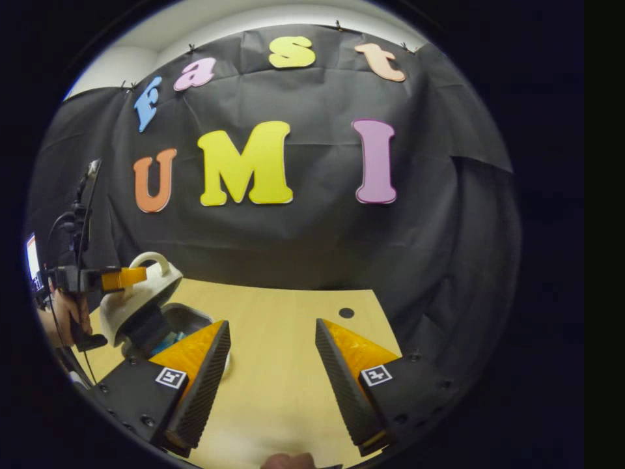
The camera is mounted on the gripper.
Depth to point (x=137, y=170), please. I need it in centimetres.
approximately 62.9 cm
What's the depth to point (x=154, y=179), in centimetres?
approximately 65.6 cm
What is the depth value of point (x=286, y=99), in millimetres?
approximately 603 mm
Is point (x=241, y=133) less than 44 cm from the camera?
no
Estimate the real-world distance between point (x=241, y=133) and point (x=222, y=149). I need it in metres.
approximately 0.092 m
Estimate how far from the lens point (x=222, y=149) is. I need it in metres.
approximately 0.654 m
